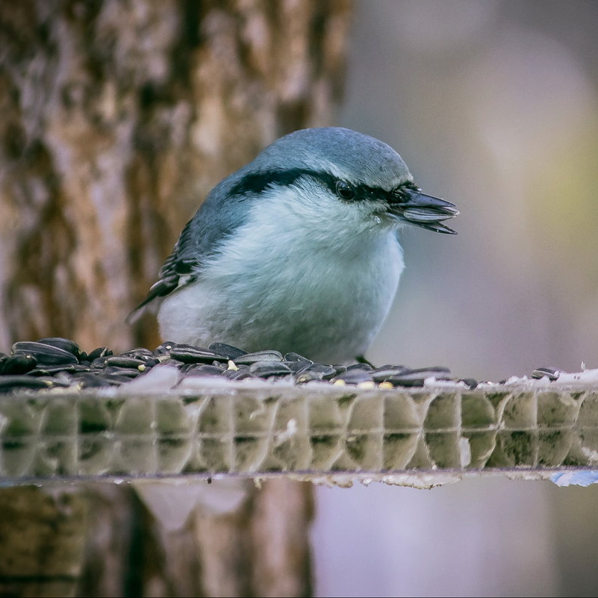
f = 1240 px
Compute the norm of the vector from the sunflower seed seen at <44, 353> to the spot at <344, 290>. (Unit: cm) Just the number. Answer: 6.6
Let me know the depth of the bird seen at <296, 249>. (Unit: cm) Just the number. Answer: 25.7
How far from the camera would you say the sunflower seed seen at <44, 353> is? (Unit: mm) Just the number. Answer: 220
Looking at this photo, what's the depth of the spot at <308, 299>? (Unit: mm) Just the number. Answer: 256
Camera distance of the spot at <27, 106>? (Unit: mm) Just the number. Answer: 293
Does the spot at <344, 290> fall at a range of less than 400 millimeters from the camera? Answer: Yes.
